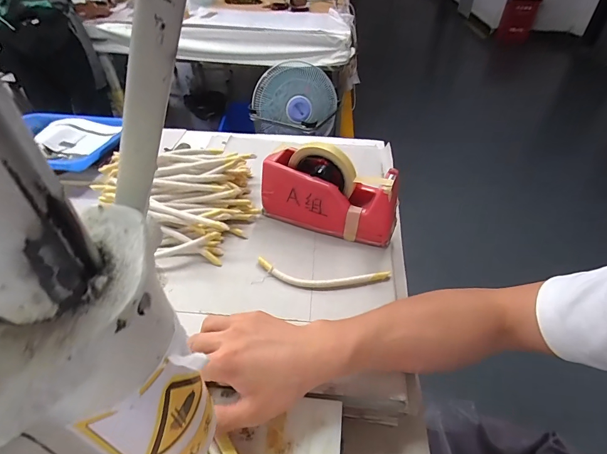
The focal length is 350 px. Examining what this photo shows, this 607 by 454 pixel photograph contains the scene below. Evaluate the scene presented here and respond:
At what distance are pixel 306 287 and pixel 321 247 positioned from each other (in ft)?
0.26

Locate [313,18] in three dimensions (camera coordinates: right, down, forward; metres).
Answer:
(0.051, -1.070, 1.787)

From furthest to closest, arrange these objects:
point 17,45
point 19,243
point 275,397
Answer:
point 17,45 → point 275,397 → point 19,243

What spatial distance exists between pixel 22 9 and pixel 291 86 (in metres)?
1.05

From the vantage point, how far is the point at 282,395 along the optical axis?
1.002 feet

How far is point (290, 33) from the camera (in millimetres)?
1638

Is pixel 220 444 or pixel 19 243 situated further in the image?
pixel 220 444

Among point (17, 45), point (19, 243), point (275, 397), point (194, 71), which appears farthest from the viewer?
point (194, 71)

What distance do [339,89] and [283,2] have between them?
0.54m

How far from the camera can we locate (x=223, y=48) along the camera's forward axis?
1.65 metres

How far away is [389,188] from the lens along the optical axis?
455 mm

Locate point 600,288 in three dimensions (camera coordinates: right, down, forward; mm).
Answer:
(263, 54, 300)

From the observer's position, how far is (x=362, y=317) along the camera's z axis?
36.6 cm

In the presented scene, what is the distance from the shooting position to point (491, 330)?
0.36 metres

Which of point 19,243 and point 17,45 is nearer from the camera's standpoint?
point 19,243

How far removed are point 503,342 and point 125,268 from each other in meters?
0.38

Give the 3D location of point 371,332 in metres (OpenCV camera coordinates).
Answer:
(0.067, 0.103, 0.340)

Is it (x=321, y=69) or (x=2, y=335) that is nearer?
(x=2, y=335)

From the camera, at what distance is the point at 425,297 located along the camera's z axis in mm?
396

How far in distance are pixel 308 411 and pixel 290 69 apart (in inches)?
60.80

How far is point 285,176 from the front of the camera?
0.49 metres

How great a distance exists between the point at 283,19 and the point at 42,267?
79.07 inches

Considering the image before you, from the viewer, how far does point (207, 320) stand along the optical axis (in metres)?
0.36
